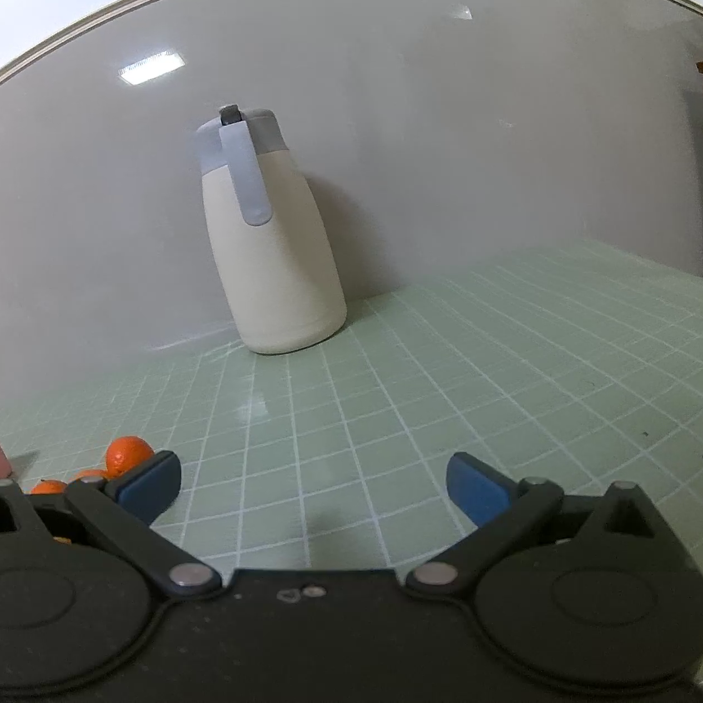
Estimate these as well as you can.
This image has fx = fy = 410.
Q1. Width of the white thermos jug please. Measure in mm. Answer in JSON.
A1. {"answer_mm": 117}

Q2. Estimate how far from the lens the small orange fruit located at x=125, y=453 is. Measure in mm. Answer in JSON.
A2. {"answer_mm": 258}

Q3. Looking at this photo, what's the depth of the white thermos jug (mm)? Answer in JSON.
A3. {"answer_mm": 399}

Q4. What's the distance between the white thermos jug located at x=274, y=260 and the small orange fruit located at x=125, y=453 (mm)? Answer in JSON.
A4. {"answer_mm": 232}

